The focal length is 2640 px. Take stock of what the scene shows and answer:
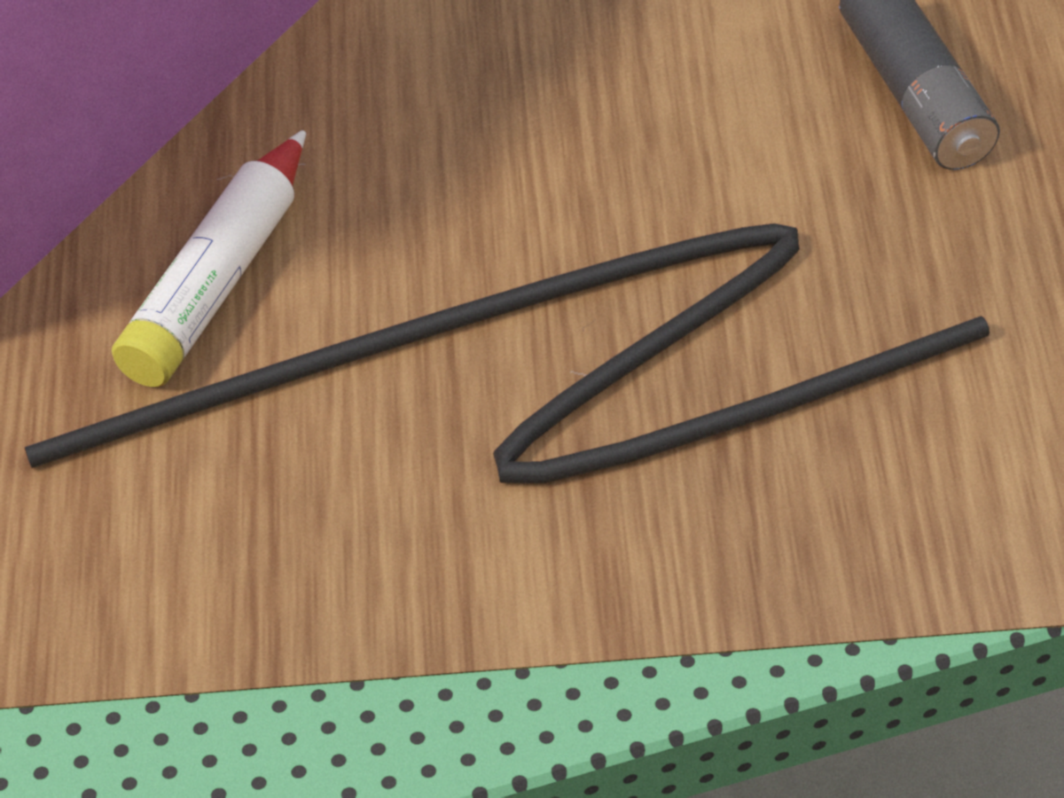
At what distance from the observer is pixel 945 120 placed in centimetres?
76.5

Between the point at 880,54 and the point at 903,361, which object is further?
the point at 880,54

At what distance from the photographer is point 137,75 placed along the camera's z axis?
0.772m

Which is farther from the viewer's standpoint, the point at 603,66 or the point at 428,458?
the point at 603,66

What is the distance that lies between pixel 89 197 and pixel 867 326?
0.756ft

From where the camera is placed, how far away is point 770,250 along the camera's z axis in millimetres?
753

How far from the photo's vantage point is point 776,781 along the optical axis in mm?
1358

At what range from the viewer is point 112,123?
771 millimetres

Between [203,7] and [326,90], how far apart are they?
0.158 ft

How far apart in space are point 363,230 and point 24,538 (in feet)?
0.458

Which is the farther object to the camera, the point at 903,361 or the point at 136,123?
the point at 136,123

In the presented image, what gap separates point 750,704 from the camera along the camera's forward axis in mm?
661

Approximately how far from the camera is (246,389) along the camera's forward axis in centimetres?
72.9

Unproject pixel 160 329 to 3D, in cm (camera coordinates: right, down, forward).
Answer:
(-10.2, -1.9, 72.7)

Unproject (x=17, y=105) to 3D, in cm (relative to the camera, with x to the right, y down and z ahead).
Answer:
(-14.2, -8.1, 73.0)

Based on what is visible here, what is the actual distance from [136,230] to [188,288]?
4.8cm

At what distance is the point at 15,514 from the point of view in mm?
709
